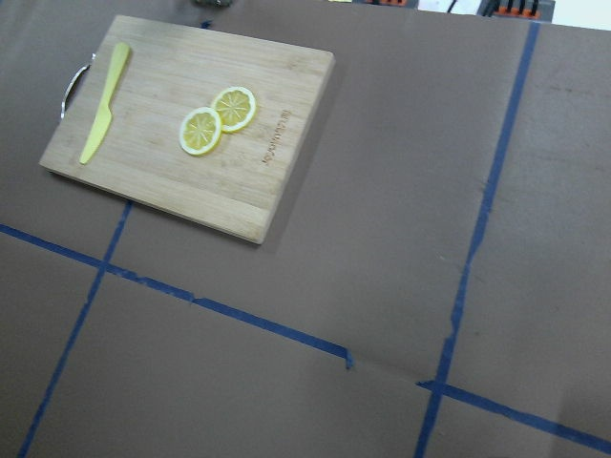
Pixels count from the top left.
Compute the depth of the spot at (580, 64) in camera coordinates.
1. 460 millimetres
2. 282 millimetres
=> 1.
Need depth of the spot at (242, 327) from the camera.
1. 306 millimetres
2. 464 millimetres
=> 2.
Work out which of the spot at (405, 65) and the spot at (378, 441) is closer to the camera.
1. the spot at (405, 65)
2. the spot at (378, 441)
=> 2.
What is the distance between the camera and the spot at (43, 176)?
1. 1123 millimetres
2. 587 millimetres
3. 2149 millimetres
=> 2.
From this vantage point, how far off is the spot at (204, 359)?
1. 779 millimetres
2. 277 millimetres
3. 165 millimetres
4. 464 millimetres
=> 4.
What distance is the spot at (233, 135) from the camera at?
1. 518 millimetres
2. 256 millimetres
=> 1.
